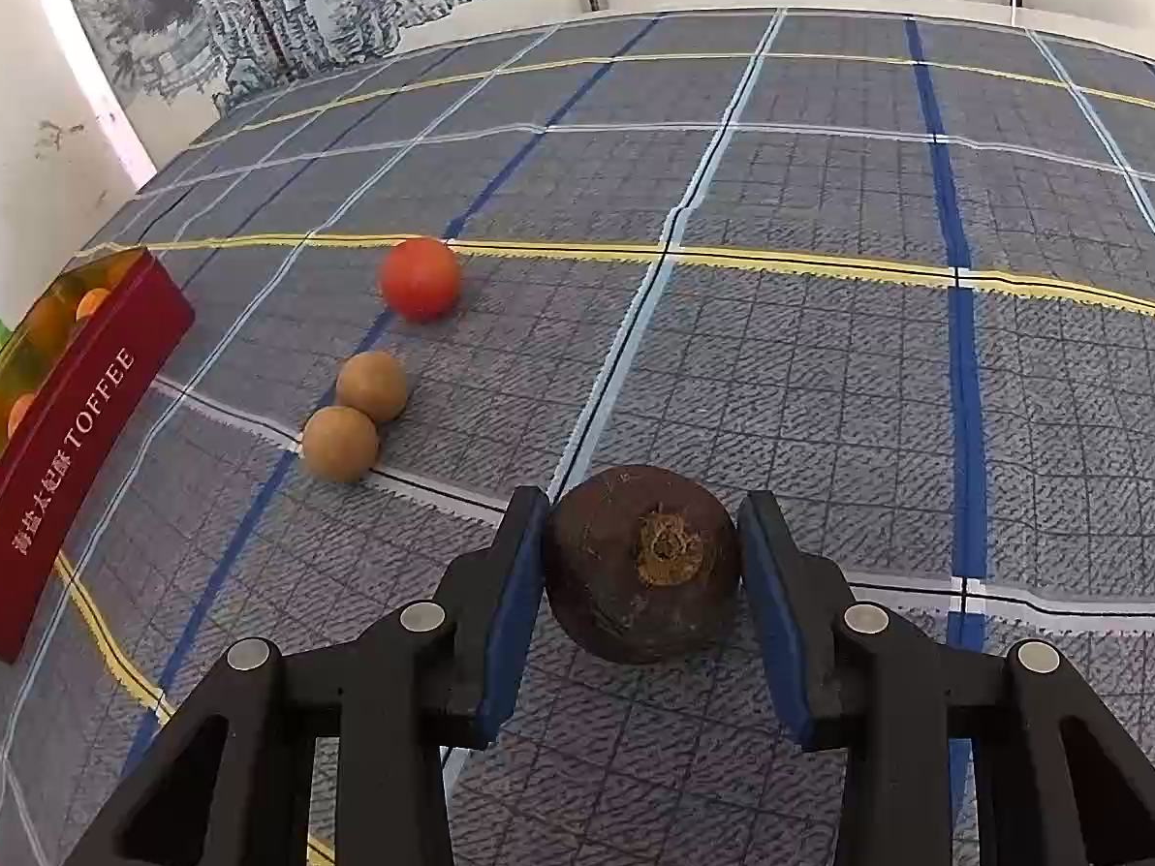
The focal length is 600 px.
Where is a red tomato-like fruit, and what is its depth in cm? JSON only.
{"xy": [418, 278], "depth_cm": 20.2}
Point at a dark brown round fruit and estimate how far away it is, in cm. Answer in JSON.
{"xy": [643, 564], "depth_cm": 10.9}
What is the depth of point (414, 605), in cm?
7.8
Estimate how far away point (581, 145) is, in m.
0.30
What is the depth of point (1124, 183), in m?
0.20
